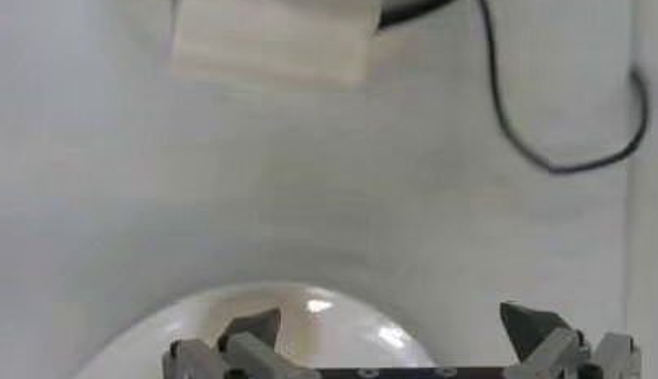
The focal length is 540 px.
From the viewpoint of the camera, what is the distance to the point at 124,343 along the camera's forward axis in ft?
1.202

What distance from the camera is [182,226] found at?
40.0 centimetres

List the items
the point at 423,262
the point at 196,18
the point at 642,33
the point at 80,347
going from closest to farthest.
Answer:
the point at 196,18
the point at 80,347
the point at 423,262
the point at 642,33

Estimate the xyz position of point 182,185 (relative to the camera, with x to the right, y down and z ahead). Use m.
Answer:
(-0.107, -0.003, 0.402)

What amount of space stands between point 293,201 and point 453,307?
15.6 centimetres

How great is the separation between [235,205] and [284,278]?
66 mm

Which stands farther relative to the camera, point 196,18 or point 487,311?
point 487,311

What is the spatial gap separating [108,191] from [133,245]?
1.65 inches

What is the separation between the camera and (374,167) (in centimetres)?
43.0

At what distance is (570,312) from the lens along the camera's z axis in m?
0.450

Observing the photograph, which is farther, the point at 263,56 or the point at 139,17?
the point at 139,17

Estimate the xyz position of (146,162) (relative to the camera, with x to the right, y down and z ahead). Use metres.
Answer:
(-0.131, -0.019, 0.399)

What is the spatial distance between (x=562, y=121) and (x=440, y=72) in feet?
0.397

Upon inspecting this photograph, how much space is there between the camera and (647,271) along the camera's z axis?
462 millimetres

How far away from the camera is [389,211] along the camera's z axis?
42.9 centimetres

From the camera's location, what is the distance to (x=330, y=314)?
1.289ft

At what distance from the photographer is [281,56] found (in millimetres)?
222
